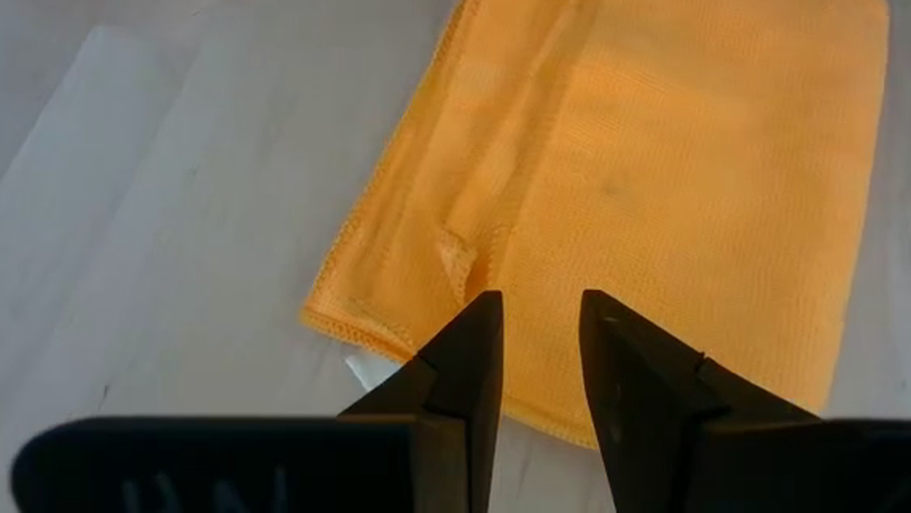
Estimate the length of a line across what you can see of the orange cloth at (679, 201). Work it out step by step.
Physical size: about 17.5 cm
Endpoints: (406, 112), (854, 259)
Size in pixels = sqrt((854 - 406)^2 + (259 - 112)^2) = 472 px
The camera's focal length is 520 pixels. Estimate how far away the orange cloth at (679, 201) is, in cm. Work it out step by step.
Distance = focal length * physical size / size in pixels = 520 * 17.5 / 472 = 19.3 cm
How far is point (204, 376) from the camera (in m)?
0.17
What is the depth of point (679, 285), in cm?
18.1
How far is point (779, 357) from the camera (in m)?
0.17
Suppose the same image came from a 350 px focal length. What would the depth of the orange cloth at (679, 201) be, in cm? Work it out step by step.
Distance = focal length * physical size / size in pixels = 350 * 17.5 / 472 = 13.0 cm
